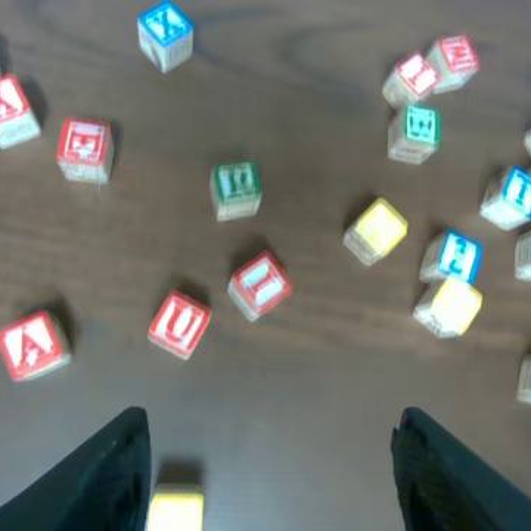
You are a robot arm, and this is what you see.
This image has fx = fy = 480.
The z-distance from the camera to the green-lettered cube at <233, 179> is 33.2 cm.
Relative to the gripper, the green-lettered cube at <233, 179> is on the left.
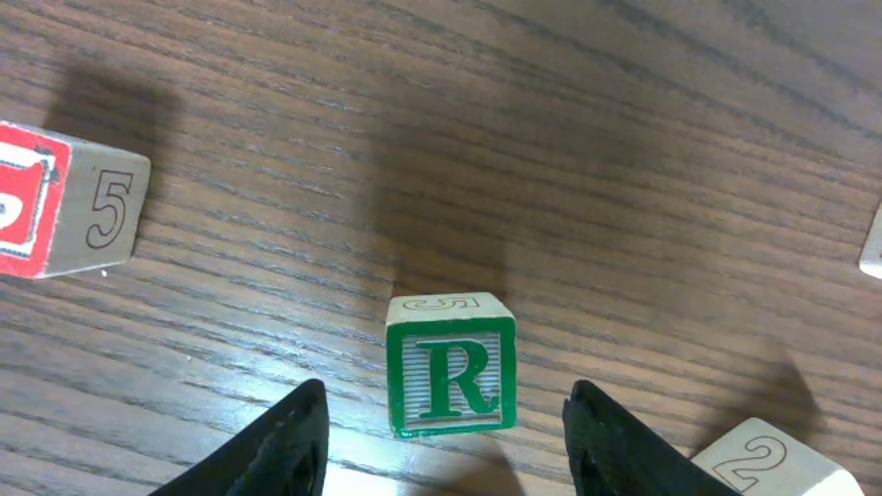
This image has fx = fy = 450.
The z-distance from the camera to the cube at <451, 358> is 10.1 cm.
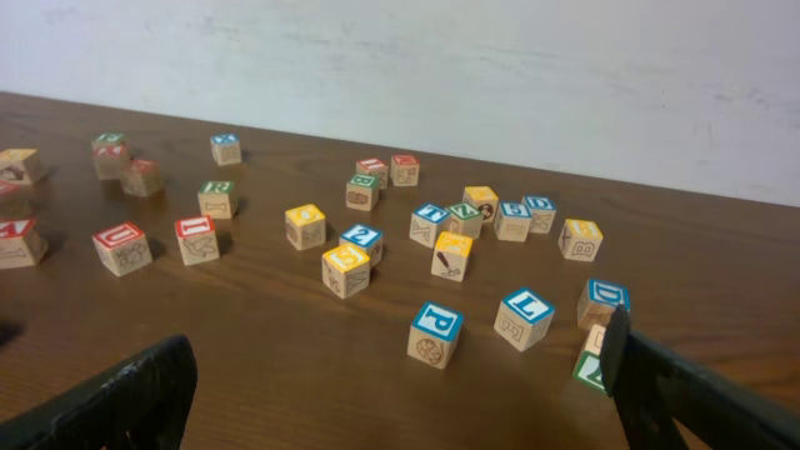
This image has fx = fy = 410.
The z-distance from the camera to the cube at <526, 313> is 30.1 cm.
